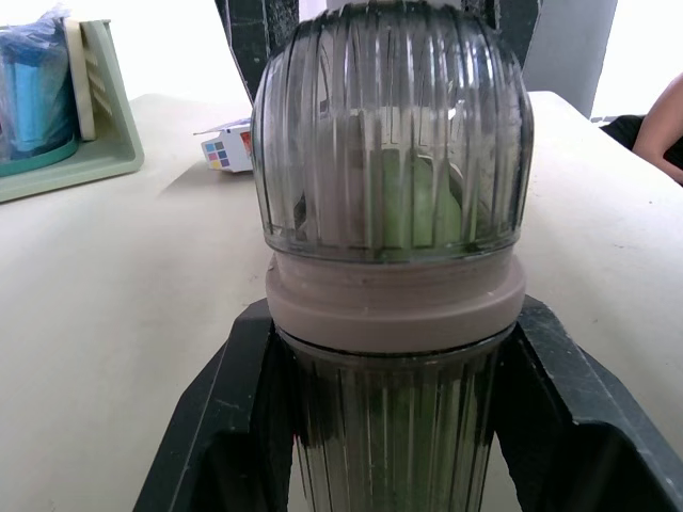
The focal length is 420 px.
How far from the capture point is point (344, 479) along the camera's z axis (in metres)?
0.072

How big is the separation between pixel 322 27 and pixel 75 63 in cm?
41.2

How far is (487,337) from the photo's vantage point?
0.198ft

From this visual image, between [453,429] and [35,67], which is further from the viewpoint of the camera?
[35,67]

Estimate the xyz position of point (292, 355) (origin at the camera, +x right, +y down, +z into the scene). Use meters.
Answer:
(-0.008, 0.016, 0.066)

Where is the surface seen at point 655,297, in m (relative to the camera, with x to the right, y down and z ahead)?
(0.139, 0.017, 0.184)

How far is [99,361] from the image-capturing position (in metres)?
0.183

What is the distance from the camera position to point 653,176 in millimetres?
293

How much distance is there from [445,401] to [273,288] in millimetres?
31

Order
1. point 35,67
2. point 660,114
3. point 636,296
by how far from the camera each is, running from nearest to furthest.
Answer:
point 636,296 < point 35,67 < point 660,114

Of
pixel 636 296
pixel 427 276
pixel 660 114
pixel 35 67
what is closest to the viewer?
pixel 427 276

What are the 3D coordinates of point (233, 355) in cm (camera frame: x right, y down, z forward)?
(-1.7, 1.5, 6.5)

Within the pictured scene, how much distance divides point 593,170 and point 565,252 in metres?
0.131

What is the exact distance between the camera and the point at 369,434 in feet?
0.216

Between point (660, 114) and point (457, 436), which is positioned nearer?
point (457, 436)

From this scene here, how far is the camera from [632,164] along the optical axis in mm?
314

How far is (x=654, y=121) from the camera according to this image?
2.875 feet

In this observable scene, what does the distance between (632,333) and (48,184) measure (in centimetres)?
46.3

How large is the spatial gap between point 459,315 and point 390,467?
1.19 inches

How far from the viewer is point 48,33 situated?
0.351 metres

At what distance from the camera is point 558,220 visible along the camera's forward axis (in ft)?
0.817

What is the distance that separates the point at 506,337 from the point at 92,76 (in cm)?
43.9

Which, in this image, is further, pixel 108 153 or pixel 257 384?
pixel 108 153
